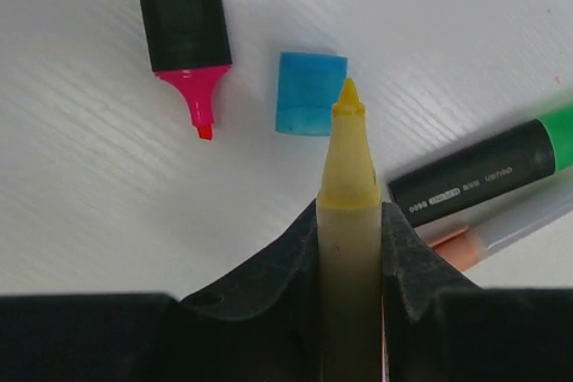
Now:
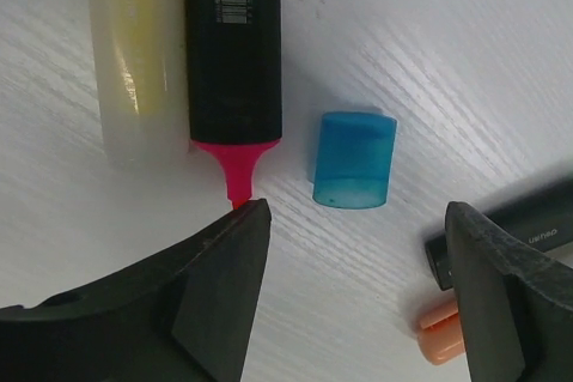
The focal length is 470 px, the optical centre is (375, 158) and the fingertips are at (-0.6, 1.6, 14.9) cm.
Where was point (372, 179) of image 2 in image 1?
[324, 108]
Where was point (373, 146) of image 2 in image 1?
[324, 80]
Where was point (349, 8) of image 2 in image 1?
out of view
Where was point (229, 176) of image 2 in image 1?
[189, 102]
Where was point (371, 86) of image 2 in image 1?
[326, 31]
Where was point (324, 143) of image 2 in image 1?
[282, 77]
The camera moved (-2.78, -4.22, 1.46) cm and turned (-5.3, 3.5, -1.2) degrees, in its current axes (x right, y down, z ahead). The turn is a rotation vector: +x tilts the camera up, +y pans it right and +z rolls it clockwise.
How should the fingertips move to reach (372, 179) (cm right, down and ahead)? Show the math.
Match in image 1: (324, 108)
Lens distortion: small
Without the rotation = (324, 108) rotated by (5.3, -3.5, 1.2) degrees = (295, 61)
Disparity in y = 61 - 179 = -118 px
Pixels from centre = 61 - 158 = -97 px
Depth = (focal length * move down - pixels from centre * move ahead) / disparity = (470 * (-4.22) - (-97) * 1.46) / (-118) = (-1983.4 - (-141.62)) / (-118) = -1841.78 / (-118) = 15.6 cm
Right of the camera = (x - centre x) * depth / focal length = (372 - 375) * 15.6 / 470 = -0.1 cm
Down from the camera = (y - centre y) * depth / focal length = (179 - 158) * 15.6 / 470 = 0.7 cm
Offset = (right, down, depth) - fingertips = (-0.1, 0.7, 15.6) - (-0.6, 1.6, 14.9) = (0.5, -0.9, 0.7) cm
Between the fingers? maybe
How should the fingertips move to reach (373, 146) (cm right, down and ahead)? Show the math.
Match in image 1: (324, 80)
Lens distortion: small
Without the rotation = (324, 80) rotated by (5.3, -3.5, 1.2) degrees = (296, 32)
Disparity in y = 32 - 146 = -114 px
Pixels from centre = 32 - 158 = -126 px
Depth = (focal length * move down - pixels from centre * move ahead) / disparity = (470 * (-4.22) - (-126) * 1.46) / (-114) = (-1983.4 - (-183.96)) / (-114) = -1799.44 / (-114) = 15.8 cm
Right of the camera = (x - centre x) * depth / focal length = (373 - 375) * 15.8 / 470 = -0.1 cm
Down from the camera = (y - centre y) * depth / focal length = (146 - 158) * 15.8 / 470 = -0.4 cm
Offset = (right, down, depth) - fingertips = (-0.1, -0.4, 15.8) - (-0.6, 1.6, 14.9) = (0.5, -2.0, 0.9) cm
Between the fingers? no
